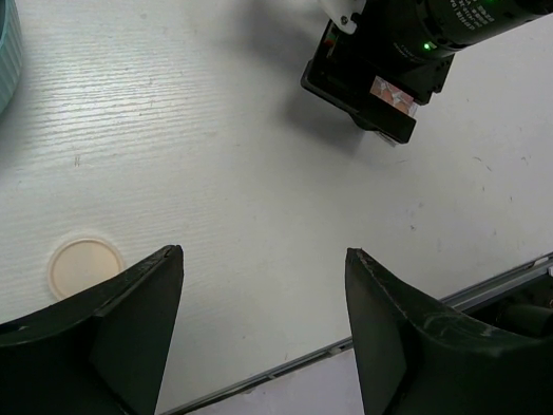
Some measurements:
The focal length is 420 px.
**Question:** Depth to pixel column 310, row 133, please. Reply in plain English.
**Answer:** Looking through the camera, pixel column 310, row 133 is about 14.9 in away.

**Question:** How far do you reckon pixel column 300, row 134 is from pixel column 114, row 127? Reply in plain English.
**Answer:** The direct distance between pixel column 300, row 134 and pixel column 114, row 127 works out to 6.2 in.

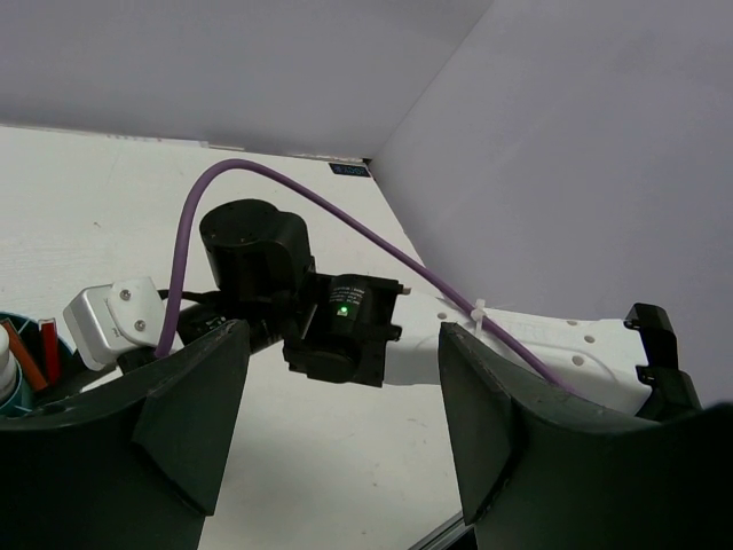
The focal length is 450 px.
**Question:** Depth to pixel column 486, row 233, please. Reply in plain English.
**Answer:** Looking through the camera, pixel column 486, row 233 is about 35.0 in away.

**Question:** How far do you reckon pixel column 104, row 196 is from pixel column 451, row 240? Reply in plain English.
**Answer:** The direct distance between pixel column 104, row 196 and pixel column 451, row 240 works out to 25.3 in.

